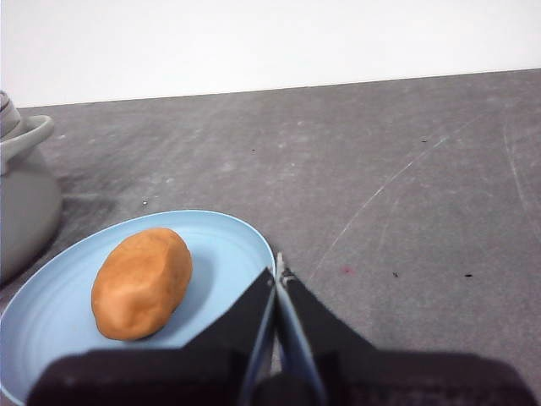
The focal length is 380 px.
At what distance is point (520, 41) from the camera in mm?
646

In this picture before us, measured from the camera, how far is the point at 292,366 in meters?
0.098

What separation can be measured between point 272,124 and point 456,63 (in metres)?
0.359

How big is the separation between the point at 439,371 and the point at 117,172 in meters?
0.525

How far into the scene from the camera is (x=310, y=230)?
1.171ft

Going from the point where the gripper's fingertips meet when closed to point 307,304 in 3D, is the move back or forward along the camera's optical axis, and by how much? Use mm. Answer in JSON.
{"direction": "back", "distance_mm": 35}

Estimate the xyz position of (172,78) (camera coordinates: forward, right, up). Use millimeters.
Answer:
(797, -219, 258)

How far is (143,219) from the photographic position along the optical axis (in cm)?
36.5

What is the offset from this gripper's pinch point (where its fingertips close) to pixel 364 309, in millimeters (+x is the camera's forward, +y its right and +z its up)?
(138, 62, -51)

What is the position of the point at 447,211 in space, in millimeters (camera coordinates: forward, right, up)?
(353, 157, -9)

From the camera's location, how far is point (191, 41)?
2.451ft

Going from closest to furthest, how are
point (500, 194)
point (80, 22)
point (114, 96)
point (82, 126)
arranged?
point (500, 194) → point (82, 126) → point (80, 22) → point (114, 96)

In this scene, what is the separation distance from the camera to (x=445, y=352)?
0.237m

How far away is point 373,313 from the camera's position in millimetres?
268

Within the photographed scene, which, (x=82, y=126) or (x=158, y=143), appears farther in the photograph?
(x=82, y=126)

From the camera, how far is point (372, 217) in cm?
36.1

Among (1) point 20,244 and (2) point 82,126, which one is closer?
(1) point 20,244

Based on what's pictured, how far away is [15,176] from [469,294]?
370 millimetres

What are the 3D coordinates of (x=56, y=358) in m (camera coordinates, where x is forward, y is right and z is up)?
(0.262, -0.152, -0.108)

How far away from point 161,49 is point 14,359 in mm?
658

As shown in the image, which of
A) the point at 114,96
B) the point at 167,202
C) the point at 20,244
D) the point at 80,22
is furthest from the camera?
the point at 114,96

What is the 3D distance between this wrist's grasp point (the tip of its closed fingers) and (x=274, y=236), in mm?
223

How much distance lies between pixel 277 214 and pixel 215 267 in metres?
0.092

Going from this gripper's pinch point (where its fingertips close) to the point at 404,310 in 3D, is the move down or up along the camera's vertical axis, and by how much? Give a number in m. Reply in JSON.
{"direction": "down", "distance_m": 0.050}

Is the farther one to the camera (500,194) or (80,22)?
(80,22)

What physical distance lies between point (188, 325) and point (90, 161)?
38.3 cm

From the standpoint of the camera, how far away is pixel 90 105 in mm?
826
